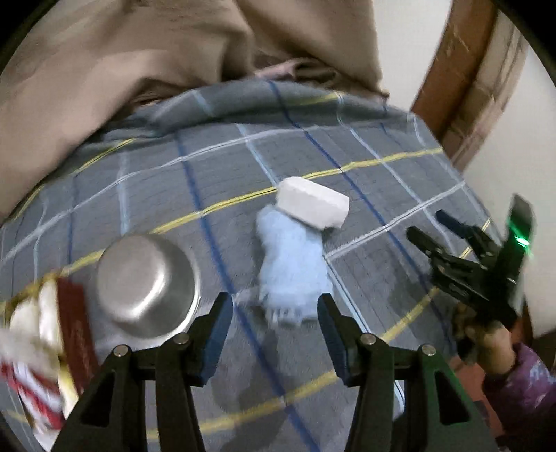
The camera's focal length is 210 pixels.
Need depth of point (107, 176) from the camera. Tell me briefly. -> In camera coordinates, point (107, 176) has a depth of 25.2 centimetres.
Is point (329, 59) further away from the camera than point (373, 350)? Reply YES or NO. -> YES
How far would I have to move to get from point (227, 138) to point (193, 76) in a straight line? Tell me briefly. -> Going straight from point (227, 138) to point (193, 76) covers 13.5 centimetres.
Could you figure out which of point (193, 76) and point (257, 275) is farther away? Tell me briefly. -> Comparing point (257, 275) and point (193, 76), the more distant object is point (193, 76).
What is the distance between the camera and point (227, 138)? Tell me briefly. -> Point (227, 138) sits 29.9 centimetres from the camera.
